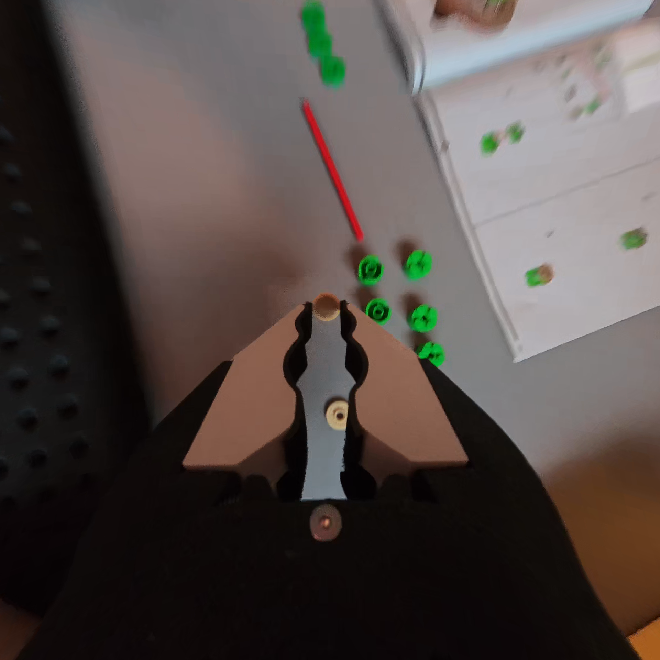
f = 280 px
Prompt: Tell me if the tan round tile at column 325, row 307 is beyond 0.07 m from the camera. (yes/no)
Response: yes

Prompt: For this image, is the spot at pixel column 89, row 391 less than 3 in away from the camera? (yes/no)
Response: no

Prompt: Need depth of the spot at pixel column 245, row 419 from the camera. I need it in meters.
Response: 0.074 m

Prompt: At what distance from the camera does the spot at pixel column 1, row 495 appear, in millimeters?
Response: 148 mm

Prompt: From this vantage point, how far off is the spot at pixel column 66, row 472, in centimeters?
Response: 15.0 cm

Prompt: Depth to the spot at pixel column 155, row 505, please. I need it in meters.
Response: 0.056 m

